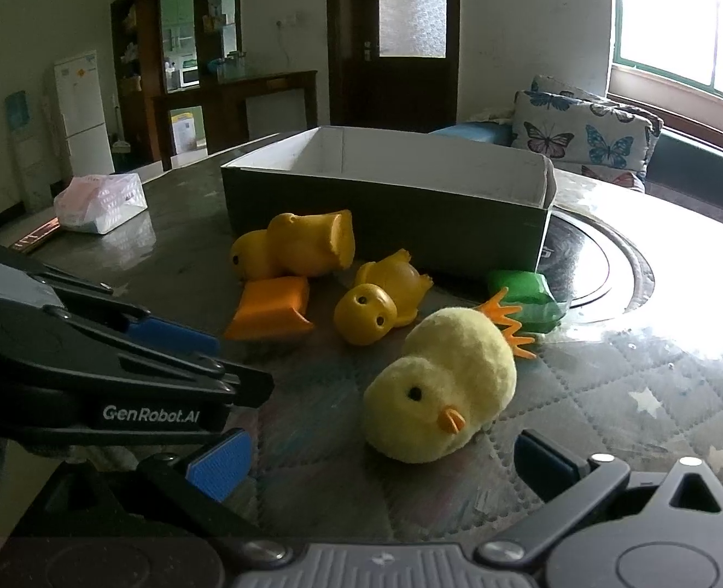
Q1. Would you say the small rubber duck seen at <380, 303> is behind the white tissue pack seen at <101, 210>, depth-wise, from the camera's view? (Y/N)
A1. N.

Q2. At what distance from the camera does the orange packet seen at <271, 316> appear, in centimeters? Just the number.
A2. 22.9

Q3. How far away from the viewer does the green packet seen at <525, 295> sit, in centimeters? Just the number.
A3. 23.5

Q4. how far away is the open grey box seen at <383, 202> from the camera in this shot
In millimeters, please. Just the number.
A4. 291

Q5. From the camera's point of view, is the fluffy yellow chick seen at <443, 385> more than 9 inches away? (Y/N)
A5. N.

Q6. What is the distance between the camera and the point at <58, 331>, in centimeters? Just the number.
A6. 9.3

